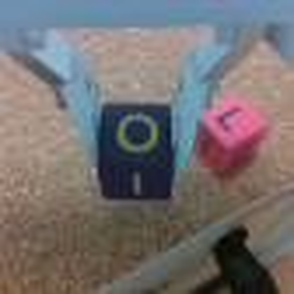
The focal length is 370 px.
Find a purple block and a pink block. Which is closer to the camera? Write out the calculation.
Purple block: at (138, 152), depth ≈ 17.1 cm
Pink block: at (225, 131), depth ≈ 22.5 cm
Compare the depths: 17.1 < 22.5
Answer: purple block
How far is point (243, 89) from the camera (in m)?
0.291
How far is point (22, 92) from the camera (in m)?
0.280
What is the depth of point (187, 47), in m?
0.317
